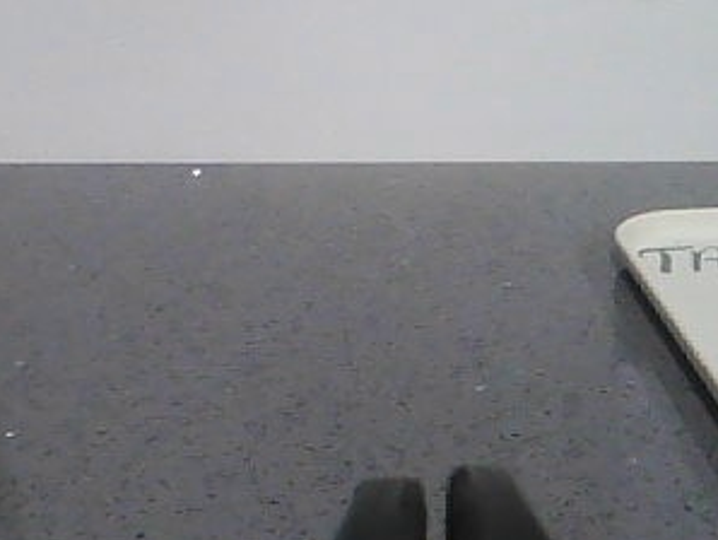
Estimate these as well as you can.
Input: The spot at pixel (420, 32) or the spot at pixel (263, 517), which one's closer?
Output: the spot at pixel (263, 517)
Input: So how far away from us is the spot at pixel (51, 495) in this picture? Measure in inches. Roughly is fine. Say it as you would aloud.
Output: fourteen inches
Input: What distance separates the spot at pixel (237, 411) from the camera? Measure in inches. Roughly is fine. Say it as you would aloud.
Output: sixteen inches
